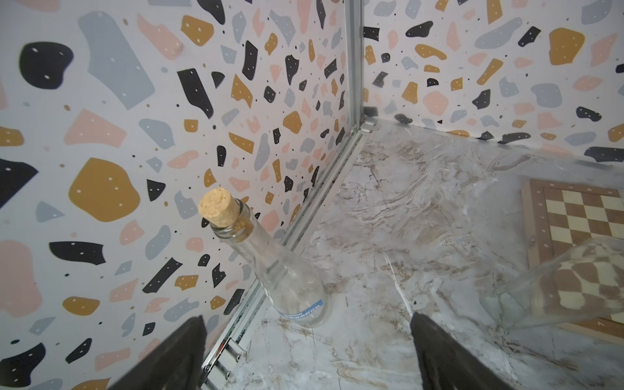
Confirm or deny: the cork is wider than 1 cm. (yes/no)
Yes.

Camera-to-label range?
28.0 cm.

